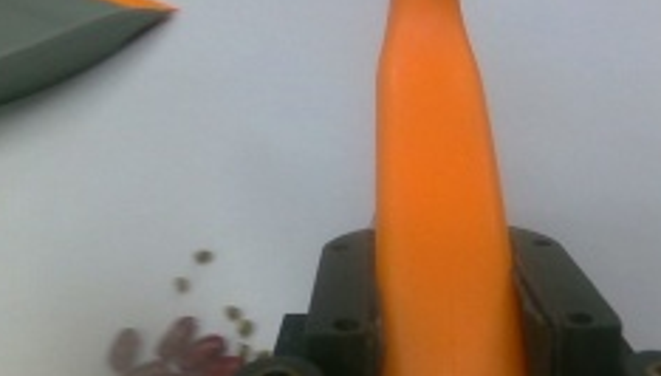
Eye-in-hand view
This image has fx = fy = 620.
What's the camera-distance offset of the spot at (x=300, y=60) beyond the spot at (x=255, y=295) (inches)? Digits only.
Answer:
3.4
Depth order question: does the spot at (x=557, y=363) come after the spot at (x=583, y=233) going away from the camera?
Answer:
No
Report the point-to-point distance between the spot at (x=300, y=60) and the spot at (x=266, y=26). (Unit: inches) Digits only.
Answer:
1.4
